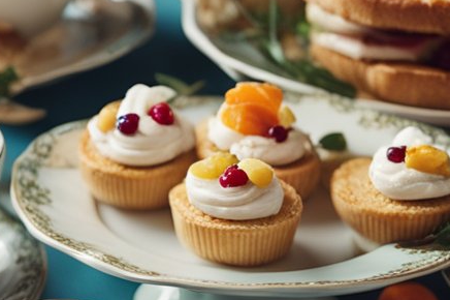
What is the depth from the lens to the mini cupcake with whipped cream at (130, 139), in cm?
106.2
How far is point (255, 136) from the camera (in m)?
1.064
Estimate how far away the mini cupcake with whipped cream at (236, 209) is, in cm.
101.8
